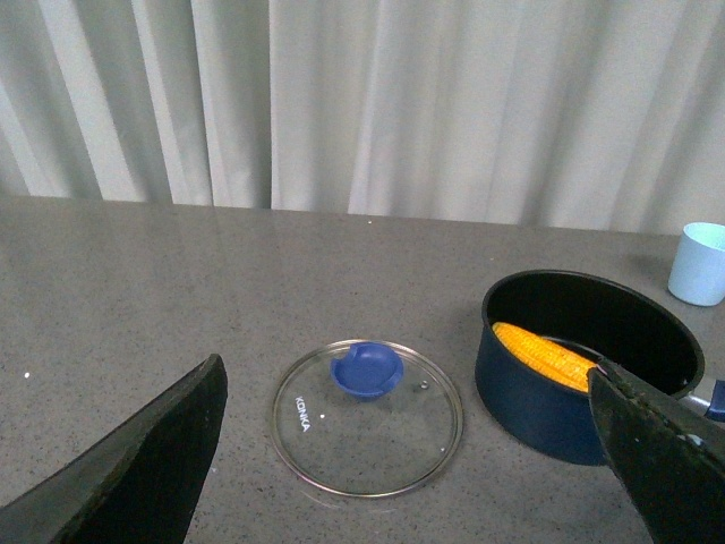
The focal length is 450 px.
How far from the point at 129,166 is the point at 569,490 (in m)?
0.76

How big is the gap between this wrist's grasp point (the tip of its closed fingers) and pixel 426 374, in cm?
34.8

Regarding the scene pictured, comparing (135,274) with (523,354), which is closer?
(523,354)

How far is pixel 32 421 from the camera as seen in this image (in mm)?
385

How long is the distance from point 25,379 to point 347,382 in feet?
1.03

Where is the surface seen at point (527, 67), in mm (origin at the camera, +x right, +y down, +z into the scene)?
(223, -284, 604)

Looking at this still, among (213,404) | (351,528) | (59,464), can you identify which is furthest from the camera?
(59,464)

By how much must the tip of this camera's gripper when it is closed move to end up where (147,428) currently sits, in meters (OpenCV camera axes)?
(-0.044, 0.003, -0.028)

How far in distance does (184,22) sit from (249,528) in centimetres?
63.3

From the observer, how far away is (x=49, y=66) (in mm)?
693

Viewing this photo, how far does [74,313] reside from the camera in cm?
51.8

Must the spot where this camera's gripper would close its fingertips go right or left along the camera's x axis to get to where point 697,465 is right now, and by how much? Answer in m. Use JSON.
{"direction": "right", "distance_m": 0.044}

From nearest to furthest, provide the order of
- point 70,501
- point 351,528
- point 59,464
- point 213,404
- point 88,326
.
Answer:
point 70,501, point 213,404, point 351,528, point 59,464, point 88,326

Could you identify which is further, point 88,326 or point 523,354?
point 88,326

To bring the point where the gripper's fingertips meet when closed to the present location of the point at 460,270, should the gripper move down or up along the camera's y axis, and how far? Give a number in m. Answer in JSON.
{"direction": "up", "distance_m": 0.032}

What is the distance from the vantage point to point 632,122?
62.1 centimetres

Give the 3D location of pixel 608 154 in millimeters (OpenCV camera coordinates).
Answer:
(359, -179, 650)

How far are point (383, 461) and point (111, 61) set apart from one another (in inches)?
26.78

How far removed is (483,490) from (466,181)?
0.48 m

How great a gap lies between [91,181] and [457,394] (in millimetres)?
747

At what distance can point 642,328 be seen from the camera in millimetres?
408

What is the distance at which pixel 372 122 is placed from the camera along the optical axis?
0.65 meters

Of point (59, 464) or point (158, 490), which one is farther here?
point (59, 464)

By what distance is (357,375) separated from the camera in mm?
376

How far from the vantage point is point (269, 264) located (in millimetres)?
616

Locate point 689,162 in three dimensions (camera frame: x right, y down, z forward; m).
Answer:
(0.488, -0.172, 0.666)

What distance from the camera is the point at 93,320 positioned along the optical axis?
0.51 m
